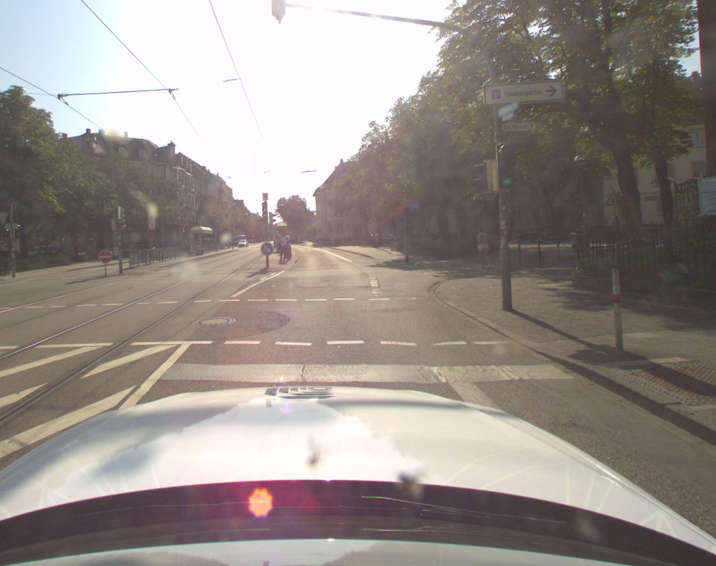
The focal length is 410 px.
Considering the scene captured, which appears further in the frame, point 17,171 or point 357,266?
point 17,171

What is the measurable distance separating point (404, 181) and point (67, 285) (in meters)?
20.1

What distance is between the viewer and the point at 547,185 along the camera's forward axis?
1690 inches

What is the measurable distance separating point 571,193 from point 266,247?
40.8m

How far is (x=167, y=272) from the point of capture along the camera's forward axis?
64.0 ft

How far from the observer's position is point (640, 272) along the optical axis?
9.30m

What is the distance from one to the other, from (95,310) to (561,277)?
39.5 ft

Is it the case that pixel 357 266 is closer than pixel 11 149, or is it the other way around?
pixel 357 266

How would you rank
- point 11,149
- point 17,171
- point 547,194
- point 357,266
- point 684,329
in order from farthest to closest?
point 547,194 → point 11,149 → point 17,171 → point 357,266 → point 684,329

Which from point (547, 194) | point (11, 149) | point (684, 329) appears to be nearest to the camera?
point (684, 329)

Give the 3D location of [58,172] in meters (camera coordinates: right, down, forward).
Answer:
(-23.30, -8.26, 27.90)

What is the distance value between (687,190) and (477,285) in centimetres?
584

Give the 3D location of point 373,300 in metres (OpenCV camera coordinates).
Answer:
(0.28, 0.37, 10.12)

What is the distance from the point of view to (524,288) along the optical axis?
10665 mm

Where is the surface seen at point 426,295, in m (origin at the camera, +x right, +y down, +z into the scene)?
(1.58, 0.26, 10.55)

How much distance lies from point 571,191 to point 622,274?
146 ft

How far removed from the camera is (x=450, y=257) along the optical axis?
24.4 metres

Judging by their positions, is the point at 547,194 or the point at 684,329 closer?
the point at 684,329

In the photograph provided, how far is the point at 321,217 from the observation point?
75.3 m

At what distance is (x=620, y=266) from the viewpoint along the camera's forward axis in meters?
9.12

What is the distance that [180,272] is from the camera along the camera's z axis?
19.6 metres

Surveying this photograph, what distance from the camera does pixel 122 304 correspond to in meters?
9.46

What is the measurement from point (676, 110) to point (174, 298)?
2633 cm
